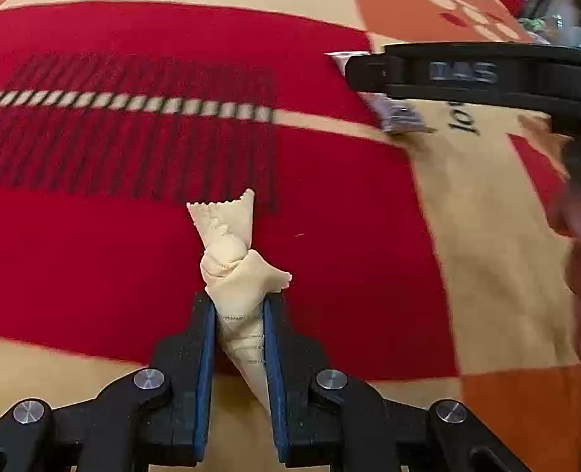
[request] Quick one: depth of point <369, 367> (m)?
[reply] approximately 0.138 metres
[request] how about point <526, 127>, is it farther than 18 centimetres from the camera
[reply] yes
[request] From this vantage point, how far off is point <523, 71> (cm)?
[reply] approximately 9.2 centimetres
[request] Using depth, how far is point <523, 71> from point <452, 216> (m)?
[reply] approximately 0.106 metres
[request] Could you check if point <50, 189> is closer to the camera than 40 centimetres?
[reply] yes
